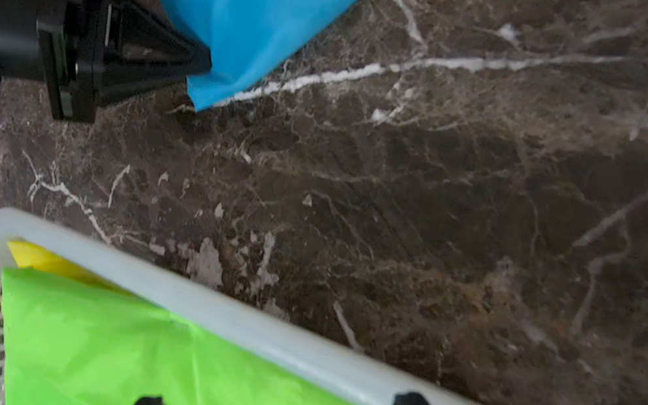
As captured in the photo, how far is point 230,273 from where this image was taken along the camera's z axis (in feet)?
0.97

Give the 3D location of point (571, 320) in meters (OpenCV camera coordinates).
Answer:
(0.105, 0.047, 0.210)

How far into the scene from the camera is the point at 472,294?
0.23 metres

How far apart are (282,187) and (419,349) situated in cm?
11.5

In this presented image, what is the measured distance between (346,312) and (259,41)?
0.16 meters

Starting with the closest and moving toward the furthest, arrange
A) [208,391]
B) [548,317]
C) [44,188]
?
[208,391] → [548,317] → [44,188]

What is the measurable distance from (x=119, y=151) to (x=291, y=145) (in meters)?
0.17

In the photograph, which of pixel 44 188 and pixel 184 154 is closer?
pixel 184 154

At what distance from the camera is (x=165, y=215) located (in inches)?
12.84

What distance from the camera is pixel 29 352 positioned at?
8.33 inches

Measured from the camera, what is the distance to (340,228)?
0.26 metres

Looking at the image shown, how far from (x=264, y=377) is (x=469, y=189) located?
132 mm

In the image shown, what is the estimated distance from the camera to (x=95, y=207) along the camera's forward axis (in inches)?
14.42

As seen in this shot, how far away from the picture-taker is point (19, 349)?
0.21 meters

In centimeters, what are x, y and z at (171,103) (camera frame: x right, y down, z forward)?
(-11.9, -7.1, 32.4)

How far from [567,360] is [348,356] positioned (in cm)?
12.0

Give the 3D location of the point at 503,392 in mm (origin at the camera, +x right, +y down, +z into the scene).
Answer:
(80, 81, 221)

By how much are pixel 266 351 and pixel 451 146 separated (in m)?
0.14

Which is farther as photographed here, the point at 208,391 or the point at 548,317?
the point at 548,317

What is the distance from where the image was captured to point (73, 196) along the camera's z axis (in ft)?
1.25

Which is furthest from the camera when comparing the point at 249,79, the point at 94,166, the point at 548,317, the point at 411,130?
the point at 94,166

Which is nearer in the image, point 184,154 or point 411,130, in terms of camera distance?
point 411,130

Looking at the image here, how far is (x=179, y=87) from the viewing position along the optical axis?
32.0cm
